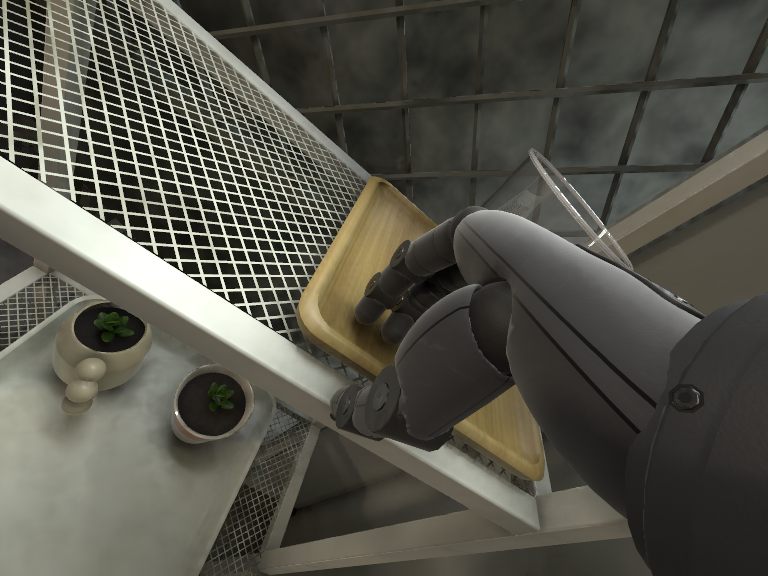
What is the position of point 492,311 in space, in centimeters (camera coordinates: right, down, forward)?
(2.7, 0.6, 8.3)

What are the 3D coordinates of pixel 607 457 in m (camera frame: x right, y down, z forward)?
(0.037, 0.028, 0.056)

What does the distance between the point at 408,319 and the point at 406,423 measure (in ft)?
0.315

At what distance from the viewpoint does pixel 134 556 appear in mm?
398

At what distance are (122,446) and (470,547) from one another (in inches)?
17.69

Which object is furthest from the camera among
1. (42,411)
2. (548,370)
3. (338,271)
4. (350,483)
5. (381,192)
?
(350,483)

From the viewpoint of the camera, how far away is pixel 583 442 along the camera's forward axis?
0.059 m

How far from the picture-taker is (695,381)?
0.046 m

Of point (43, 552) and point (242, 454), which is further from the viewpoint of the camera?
point (242, 454)

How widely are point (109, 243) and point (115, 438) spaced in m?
0.441

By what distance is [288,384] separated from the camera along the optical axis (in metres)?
0.161

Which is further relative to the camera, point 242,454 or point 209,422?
point 242,454

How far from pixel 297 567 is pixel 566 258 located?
1.633ft

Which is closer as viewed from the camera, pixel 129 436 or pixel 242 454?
pixel 129 436

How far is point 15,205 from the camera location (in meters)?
0.127

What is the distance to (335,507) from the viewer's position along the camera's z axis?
0.899m

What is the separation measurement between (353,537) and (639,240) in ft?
1.319

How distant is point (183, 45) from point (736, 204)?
19.61 inches

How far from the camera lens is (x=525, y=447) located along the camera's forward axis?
23.5 cm

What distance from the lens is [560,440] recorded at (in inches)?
2.54

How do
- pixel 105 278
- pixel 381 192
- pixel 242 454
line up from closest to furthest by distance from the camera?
pixel 105 278
pixel 381 192
pixel 242 454

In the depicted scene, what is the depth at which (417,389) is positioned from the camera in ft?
0.313

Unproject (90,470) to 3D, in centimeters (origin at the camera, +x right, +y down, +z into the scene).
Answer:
(-35.8, 22.2, 41.3)
